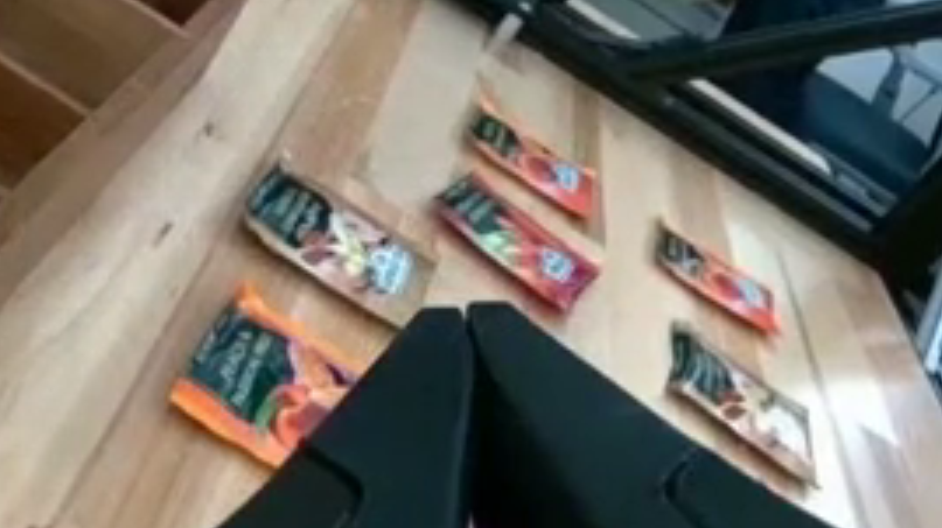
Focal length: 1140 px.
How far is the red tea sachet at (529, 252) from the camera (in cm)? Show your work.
Actual size ≈ 7.5 cm
Endpoints: (445, 189), (579, 290)
Apparent size = √((579 - 445)² + (290 - 189)²) = 168 px
Distance from the camera = focal length · actual size / apparent size = 1140 · 7.5 / 168 = 50.9 cm
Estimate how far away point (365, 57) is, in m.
0.59
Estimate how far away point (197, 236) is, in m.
0.39
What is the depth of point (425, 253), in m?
0.46
